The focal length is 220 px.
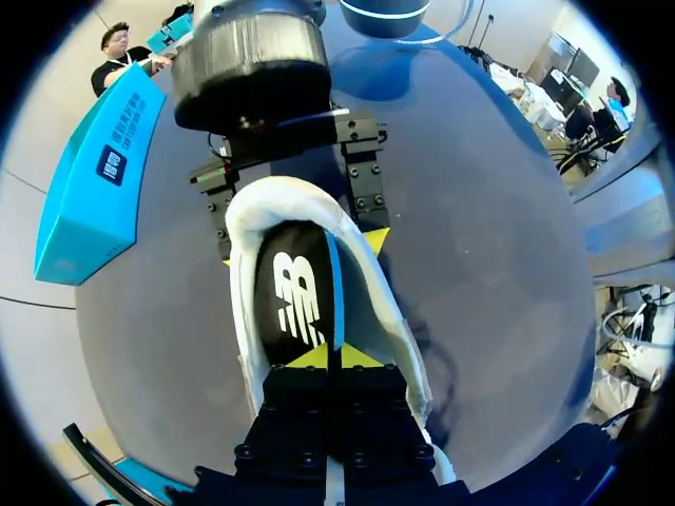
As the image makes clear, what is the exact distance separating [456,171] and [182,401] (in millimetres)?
416

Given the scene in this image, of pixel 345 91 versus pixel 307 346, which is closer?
pixel 307 346

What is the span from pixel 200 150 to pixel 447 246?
32.2 centimetres

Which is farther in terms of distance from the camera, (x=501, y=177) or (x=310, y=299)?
(x=501, y=177)

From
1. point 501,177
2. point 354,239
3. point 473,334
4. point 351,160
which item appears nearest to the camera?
point 354,239

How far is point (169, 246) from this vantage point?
21.5 cm

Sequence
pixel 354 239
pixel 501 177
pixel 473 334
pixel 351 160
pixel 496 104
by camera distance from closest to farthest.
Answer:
pixel 354 239
pixel 351 160
pixel 473 334
pixel 501 177
pixel 496 104

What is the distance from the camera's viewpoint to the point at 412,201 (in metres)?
0.20

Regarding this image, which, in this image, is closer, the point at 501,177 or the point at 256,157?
the point at 256,157

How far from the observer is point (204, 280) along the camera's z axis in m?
0.20

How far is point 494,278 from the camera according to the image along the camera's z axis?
183 mm

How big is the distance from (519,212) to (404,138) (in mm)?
161

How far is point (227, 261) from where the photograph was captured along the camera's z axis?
145 millimetres

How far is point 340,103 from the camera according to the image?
23.0cm

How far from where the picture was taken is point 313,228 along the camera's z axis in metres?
0.11

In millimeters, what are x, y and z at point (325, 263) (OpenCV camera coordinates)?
(-5, 2, 109)

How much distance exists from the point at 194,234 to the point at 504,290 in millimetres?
339

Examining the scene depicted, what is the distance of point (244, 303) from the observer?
4.64 inches

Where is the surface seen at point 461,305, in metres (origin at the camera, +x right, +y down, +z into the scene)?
(0.117, 0.044, 0.182)

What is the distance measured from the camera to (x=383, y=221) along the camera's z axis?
0.14 m

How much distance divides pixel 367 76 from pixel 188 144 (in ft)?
0.91

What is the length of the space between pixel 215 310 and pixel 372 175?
19.0 cm

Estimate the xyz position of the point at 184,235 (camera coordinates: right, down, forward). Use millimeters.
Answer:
(-176, -26, 215)
